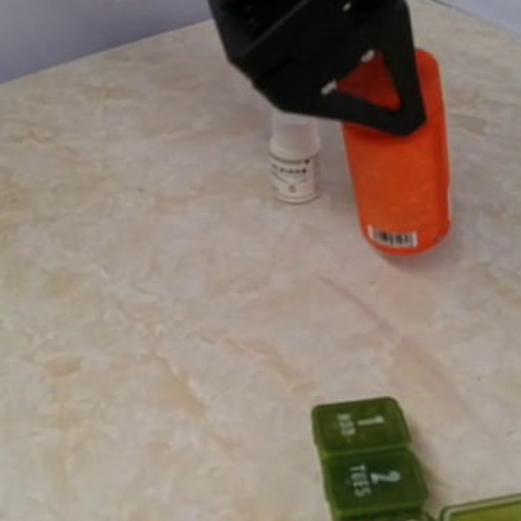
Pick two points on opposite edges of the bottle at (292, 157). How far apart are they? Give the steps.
Physical span ≈ 3.1 cm
Edges: (270, 157), (317, 157)
Span in pixels = 317 − 270 = 47 px
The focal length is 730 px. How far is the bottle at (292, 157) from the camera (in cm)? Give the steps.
Distance from the camera = focal length × physical span ÷ span in pixels = 730 × 3.1 ÷ 47 = 48.1 cm
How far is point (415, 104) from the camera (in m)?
0.322
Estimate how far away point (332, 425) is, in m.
0.317
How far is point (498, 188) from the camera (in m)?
0.496
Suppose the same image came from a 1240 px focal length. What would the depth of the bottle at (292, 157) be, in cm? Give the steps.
Distance from the camera = focal length × physical span ÷ span in pixels = 1240 × 3.1 ÷ 47 = 81.8 cm
